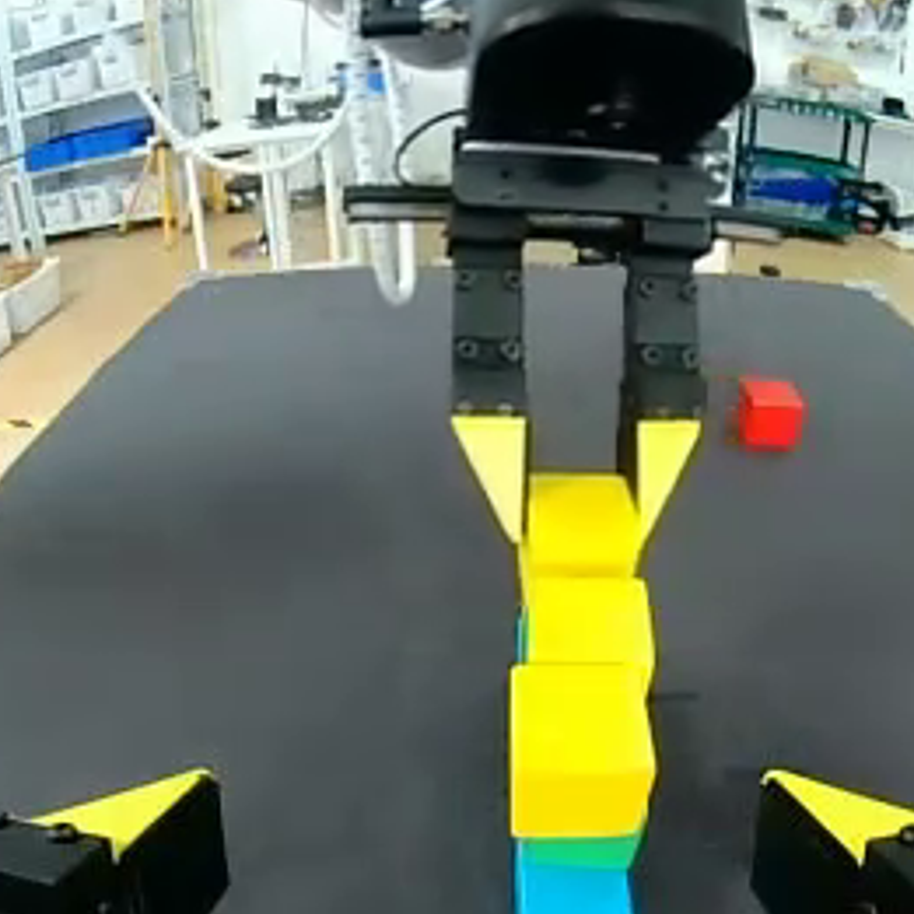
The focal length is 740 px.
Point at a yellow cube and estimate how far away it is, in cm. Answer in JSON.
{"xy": [583, 758], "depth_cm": 14.9}
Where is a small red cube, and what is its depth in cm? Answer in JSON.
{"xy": [768, 411], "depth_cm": 40.2}
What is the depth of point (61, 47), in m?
3.153
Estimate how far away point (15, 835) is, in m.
0.066
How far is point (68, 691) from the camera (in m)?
0.261
